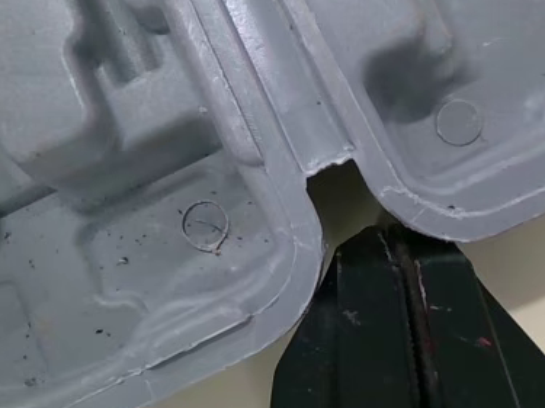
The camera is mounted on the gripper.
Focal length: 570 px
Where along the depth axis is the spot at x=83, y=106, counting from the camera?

9.3 cm

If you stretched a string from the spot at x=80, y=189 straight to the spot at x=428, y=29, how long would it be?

6.3 cm

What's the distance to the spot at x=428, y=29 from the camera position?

9.2 cm

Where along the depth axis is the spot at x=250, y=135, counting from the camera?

8.9 cm

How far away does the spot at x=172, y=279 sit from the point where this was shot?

9.7 cm

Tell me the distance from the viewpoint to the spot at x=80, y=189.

9.8 cm

